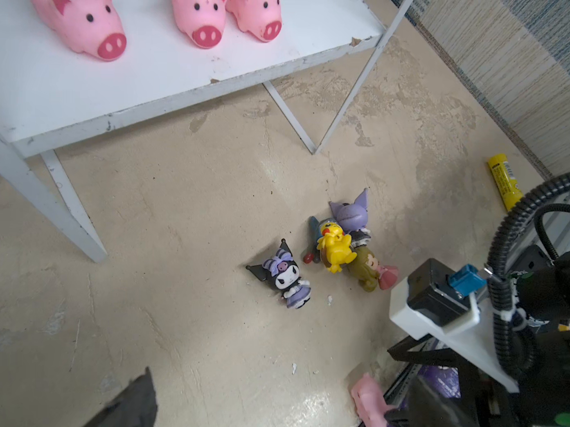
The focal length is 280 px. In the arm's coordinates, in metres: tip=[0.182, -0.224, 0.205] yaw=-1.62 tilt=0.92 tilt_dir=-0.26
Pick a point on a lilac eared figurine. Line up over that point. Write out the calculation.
Lilac eared figurine: at (351, 213)
Spot straight below the gripper: (227, 378)
Gap right in the image: about 0.130 m
Gap up in the image: about 0.165 m
Image right, in the arm's axes = (cos(yaw), sin(yaw)) = (cos(-1.62), sin(-1.62)) = (-0.049, -0.999)
Image up, in the arm's axes = (-sin(yaw), cos(yaw)) = (0.999, -0.049)
Move = gap right * image right + gap up * image up = 0.130 * (-0.049, -0.999) + 0.165 * (0.999, -0.049) = (0.158, -0.138) m
Goal = tip + move = (0.182, -0.224) + (0.158, -0.138) = (0.340, -0.362) m
Distance to move = sqrt(0.158^2 + (-0.138)^2) = 0.210 m
Lined up already (within 0.02 m)? 0.210 >= 0.02, so no
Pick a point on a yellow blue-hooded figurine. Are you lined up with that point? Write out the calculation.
Yellow blue-hooded figurine: at (334, 247)
Spot straight below the gripper: (227, 378)
Gap right in the image: about 0.100 m
Gap up in the image: about 0.116 m
Image right, in the arm's axes = (cos(yaw), sin(yaw)) = (cos(-1.62), sin(-1.62)) = (-0.049, -0.999)
Image up, in the arm's axes = (-sin(yaw), cos(yaw)) = (0.999, -0.049)
Move = gap right * image right + gap up * image up = 0.100 * (-0.049, -0.999) + 0.116 * (0.999, -0.049) = (0.111, -0.106) m
Goal = tip + move = (0.182, -0.224) + (0.111, -0.106) = (0.293, -0.330) m
Distance to move = sqrt(0.111^2 + (-0.106)^2) = 0.153 m
Lined up (within 0.02 m)? 0.153 >= 0.02, so no
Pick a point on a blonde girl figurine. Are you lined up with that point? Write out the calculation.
Blonde girl figurine: at (366, 270)
Spot straight below the gripper: (227, 378)
Gap right in the image: about 0.145 m
Gap up in the image: about 0.100 m
Image right, in the arm's axes = (cos(yaw), sin(yaw)) = (cos(-1.62), sin(-1.62)) = (-0.049, -0.999)
Image up, in the arm's axes = (-sin(yaw), cos(yaw)) = (0.999, -0.049)
Move = gap right * image right + gap up * image up = 0.145 * (-0.049, -0.999) + 0.100 * (0.999, -0.049) = (0.093, -0.150) m
Goal = tip + move = (0.182, -0.224) + (0.093, -0.150) = (0.275, -0.374) m
Distance to move = sqrt(0.093^2 + (-0.150)^2) = 0.176 m
Lined up (within 0.02 m)? 0.176 >= 0.02, so no
